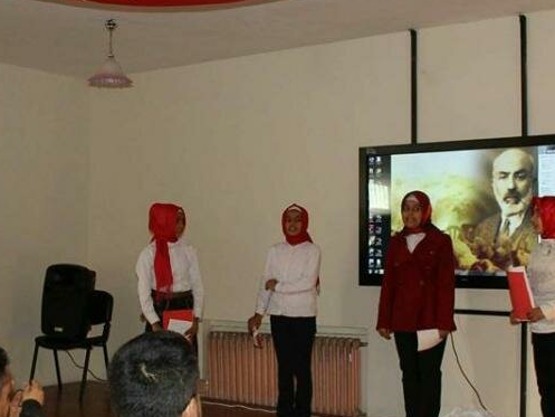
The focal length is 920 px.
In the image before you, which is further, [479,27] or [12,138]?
[12,138]

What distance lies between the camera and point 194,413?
85.4 inches

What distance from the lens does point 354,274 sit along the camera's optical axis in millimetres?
7033

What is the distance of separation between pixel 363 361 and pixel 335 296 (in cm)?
54

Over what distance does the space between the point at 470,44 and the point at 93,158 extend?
12.5 ft

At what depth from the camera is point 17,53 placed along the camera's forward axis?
24.6ft

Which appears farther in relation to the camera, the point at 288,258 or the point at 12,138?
the point at 12,138

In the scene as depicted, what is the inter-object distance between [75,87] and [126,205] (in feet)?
4.00

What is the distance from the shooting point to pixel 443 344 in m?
5.86

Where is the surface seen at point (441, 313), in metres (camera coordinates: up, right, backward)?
(-0.65, 1.01, -5.74)

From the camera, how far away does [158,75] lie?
8.24m

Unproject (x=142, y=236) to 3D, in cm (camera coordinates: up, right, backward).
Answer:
(-25, -122, -827)

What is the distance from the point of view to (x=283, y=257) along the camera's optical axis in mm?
6194

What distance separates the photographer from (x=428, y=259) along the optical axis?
5.80 metres

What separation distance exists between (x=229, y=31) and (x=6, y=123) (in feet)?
7.68

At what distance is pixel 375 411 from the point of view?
687 centimetres

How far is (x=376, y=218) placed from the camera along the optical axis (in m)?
6.87

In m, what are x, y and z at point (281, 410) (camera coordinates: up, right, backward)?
(-1.36, 0.03, -6.17)

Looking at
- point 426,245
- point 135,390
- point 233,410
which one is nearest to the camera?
point 135,390

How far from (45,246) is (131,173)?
3.36ft

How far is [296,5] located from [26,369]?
4.08 meters

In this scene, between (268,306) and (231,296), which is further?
(231,296)

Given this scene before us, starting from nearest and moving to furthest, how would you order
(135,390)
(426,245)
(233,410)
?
(135,390)
(426,245)
(233,410)
